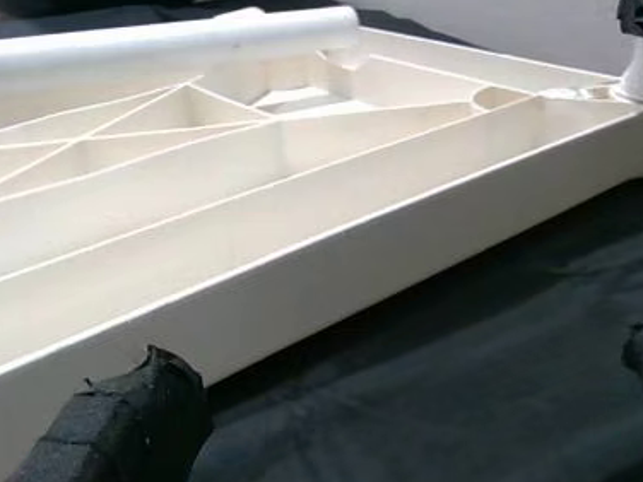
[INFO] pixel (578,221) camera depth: 30 cm
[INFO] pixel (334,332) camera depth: 24 cm
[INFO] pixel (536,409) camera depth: 20 cm
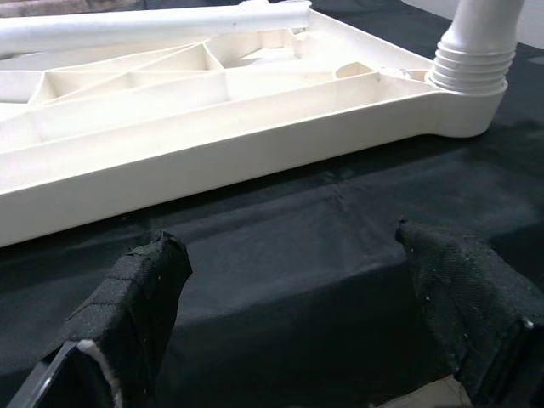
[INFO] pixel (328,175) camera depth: 23 cm
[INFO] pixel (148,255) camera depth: 8 cm
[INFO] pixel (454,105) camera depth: 24 cm
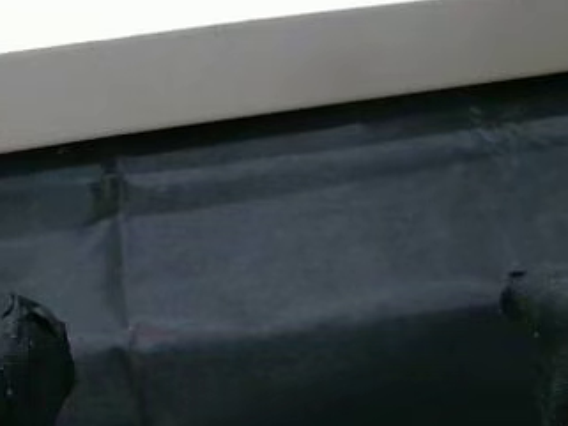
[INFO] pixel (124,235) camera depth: 20 cm
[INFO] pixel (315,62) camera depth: 24 cm
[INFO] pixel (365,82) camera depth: 24 cm
